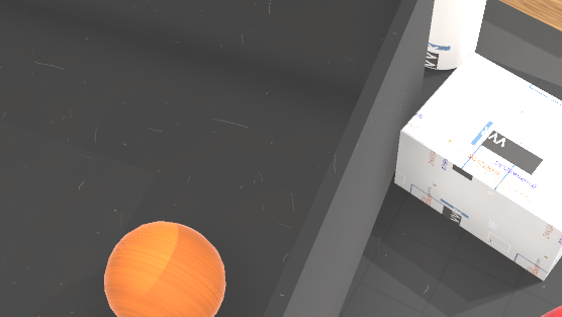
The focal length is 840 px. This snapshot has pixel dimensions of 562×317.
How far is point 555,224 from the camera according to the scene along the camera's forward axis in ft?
1.624

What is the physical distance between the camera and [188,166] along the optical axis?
23.79 inches

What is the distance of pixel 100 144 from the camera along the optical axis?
618 mm

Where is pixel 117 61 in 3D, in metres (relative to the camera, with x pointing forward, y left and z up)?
(0.659, 0.128, 0.076)

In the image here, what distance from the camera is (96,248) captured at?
0.574 m

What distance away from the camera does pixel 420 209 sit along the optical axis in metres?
0.580

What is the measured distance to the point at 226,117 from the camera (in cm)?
62.5

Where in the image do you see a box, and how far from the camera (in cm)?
[508,162], 51.8 cm

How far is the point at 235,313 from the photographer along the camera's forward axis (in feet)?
1.785

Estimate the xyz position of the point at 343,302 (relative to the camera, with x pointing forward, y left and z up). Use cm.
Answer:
(54.5, -4.0, -9.2)

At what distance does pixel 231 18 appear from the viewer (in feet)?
1.985
